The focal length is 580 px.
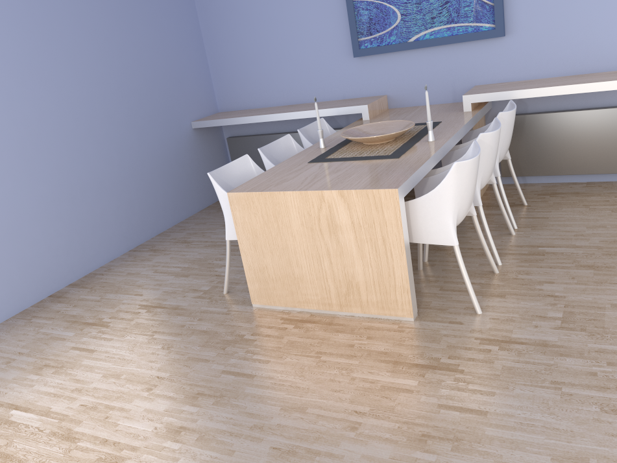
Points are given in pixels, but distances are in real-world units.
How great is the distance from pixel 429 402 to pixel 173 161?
145 inches

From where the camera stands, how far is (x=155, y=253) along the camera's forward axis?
4.66 metres

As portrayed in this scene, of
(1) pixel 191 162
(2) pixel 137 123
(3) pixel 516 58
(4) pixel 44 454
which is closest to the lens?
(4) pixel 44 454

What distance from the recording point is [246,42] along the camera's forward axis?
17.9 ft

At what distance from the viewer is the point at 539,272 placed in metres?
3.24

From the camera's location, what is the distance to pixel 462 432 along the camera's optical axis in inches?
84.5

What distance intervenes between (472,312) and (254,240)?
1.24m

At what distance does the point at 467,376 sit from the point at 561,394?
1.23 ft

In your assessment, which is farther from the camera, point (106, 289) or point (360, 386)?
point (106, 289)

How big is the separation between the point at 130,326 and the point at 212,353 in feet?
2.45

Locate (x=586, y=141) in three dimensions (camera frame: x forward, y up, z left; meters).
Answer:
(4.35, 0.69, -2.12)

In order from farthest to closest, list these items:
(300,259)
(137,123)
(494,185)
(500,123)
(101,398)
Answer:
(137,123) → (494,185) → (500,123) → (300,259) → (101,398)

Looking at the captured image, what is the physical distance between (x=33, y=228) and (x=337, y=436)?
2860mm

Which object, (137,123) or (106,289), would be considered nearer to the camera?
(106,289)

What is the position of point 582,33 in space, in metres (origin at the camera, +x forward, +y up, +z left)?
(4.16, 1.45, -2.00)

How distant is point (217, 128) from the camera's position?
586 cm

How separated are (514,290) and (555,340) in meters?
0.53

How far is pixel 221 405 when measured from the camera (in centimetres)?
256

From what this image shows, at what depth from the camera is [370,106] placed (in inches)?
185

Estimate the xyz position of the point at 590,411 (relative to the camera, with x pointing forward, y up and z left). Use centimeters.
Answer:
(213, -67, -105)

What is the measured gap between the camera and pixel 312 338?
297cm

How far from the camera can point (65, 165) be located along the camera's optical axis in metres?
4.29

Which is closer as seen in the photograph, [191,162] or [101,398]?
[101,398]
